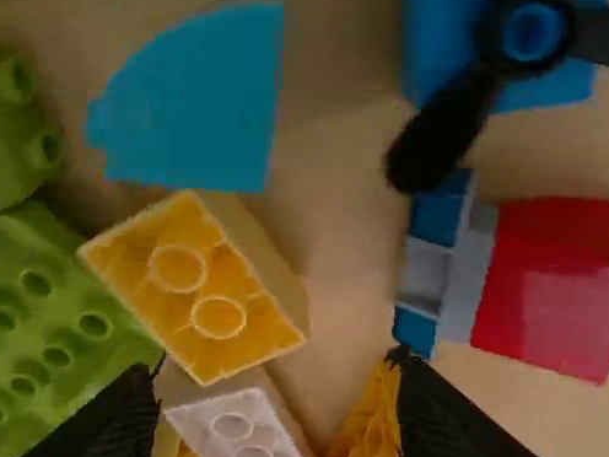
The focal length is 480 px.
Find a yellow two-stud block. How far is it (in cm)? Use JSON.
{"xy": [217, 296], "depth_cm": 11.2}
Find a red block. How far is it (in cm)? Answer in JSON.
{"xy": [559, 288], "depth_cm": 10.4}
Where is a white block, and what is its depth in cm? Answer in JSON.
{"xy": [246, 435], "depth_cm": 15.0}
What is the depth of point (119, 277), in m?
0.110
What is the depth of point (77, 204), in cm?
12.8
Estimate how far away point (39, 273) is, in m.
0.109
